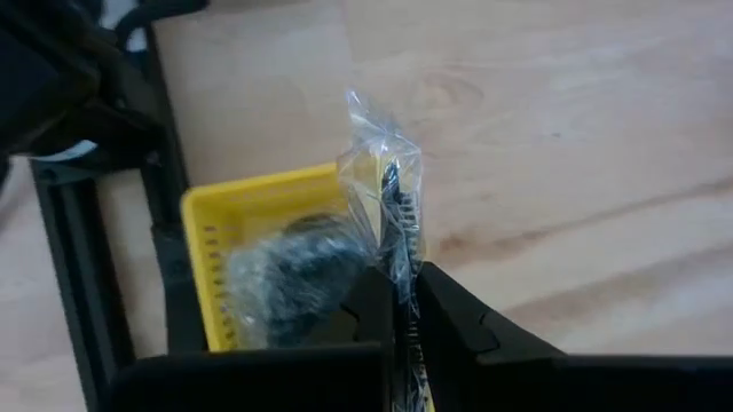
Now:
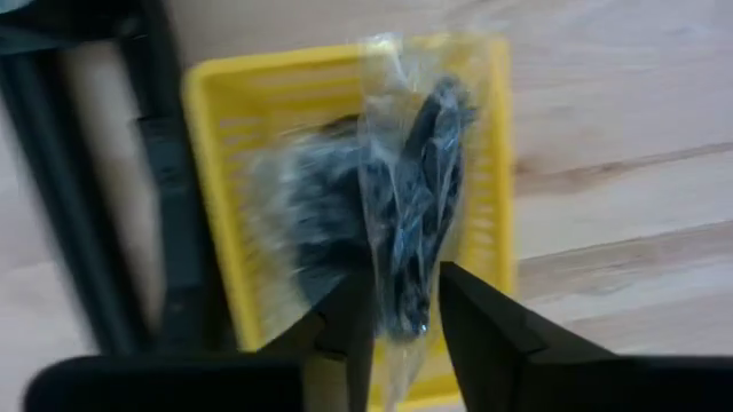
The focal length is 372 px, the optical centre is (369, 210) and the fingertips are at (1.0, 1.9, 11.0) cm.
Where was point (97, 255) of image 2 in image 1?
[109, 341]
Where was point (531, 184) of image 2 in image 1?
[472, 254]
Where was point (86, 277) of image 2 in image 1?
[97, 361]
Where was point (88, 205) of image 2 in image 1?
[105, 298]
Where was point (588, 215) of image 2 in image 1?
[519, 276]
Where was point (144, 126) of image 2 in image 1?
[156, 231]
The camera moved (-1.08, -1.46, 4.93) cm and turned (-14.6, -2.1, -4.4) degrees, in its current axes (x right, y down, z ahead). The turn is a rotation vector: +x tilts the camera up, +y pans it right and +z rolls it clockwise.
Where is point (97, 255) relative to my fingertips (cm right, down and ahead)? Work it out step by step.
In image 1: (109, 341)
Lens distortion: small
Corrected for the turn = (109, 341) rotated by (14.6, 2.1, 4.4) degrees = (135, 221)
Shift in x = 135 - 97 = 38 px
Pixels from centre = 135 - 369 = -234 px
Depth = (focal length * move right - pixels from centre * move ahead) / shift = (372 * (-1.08) - (-234) * 4.93) / 38 = (-401.76 - (-1153.62)) / 38 = 751.86 / 38 = 19.8 cm
Right of the camera ≈ -14.7 cm
Down from the camera ≈ 2.4 cm
From the fingertips = (right, down, depth) - fingertips = (-14.7, 2.4, 19.8) - (1.0, 1.9, 11.0) = (-15.7, 0.5, 8.8) cm
Between the fingers? no
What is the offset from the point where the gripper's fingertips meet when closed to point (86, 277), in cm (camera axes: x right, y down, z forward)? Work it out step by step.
In image 1: (97, 361)
Lens distortion: small
Corrected for the turn = (97, 361) rotated by (14.6, 2.1, 4.4) degrees = (126, 238)
Shift in x = 126 - 86 = 40 px
Pixels from centre = 126 - 369 = -243 px
Depth = (focal length * move right - pixels from centre * move ahead) / shift = (372 * (-1.08) - (-243) * 4.93) / 40 = (-401.76 - (-1197.99)) / 40 = 796.23 / 40 = 19.9 cm
Right of the camera ≈ -15.4 cm
Down from the camera ≈ 3.6 cm
From the fingertips = (right, down, depth) - fingertips = (-15.4, 3.6, 19.9) - (1.0, 1.9, 11.0) = (-16.4, 1.7, 8.9) cm
Between the fingers? no
